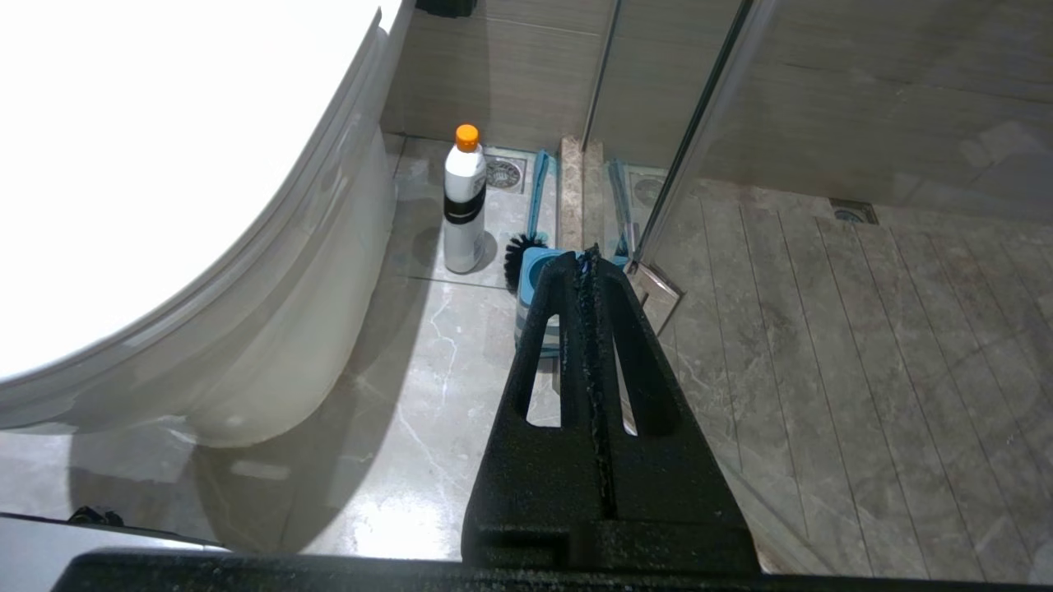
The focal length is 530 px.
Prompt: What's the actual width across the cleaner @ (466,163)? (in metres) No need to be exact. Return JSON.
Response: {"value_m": 0.06}

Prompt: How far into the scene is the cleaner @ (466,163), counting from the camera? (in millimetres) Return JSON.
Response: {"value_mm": 757}

